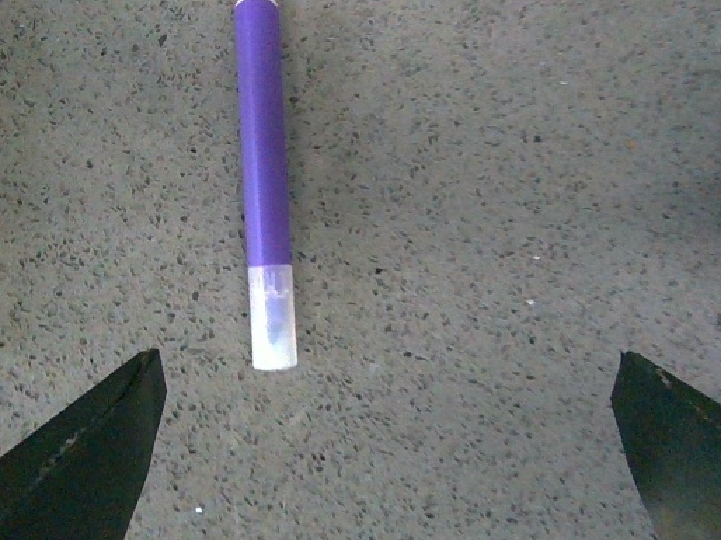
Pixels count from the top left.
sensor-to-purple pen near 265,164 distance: 19 cm
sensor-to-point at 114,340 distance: 19 cm
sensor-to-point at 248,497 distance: 19 cm
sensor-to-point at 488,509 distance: 20 cm
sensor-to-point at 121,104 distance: 19 cm
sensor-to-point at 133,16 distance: 20 cm
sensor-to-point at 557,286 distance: 22 cm
